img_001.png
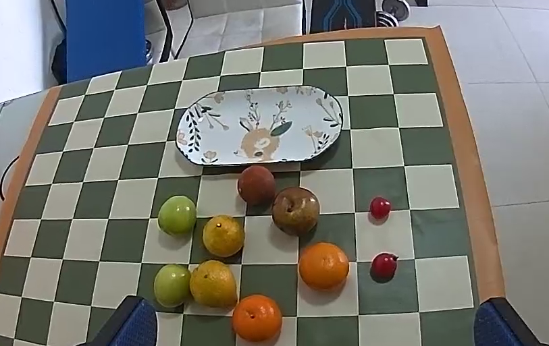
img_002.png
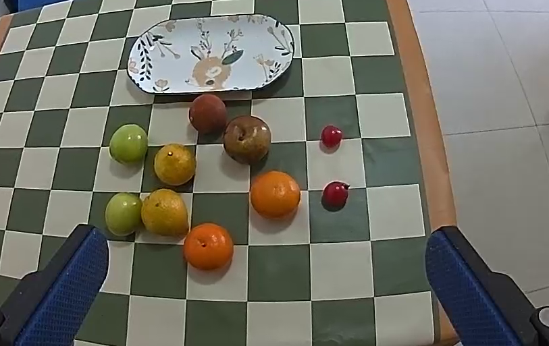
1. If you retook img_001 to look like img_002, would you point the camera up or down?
Down
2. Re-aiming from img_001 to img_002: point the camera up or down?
Down
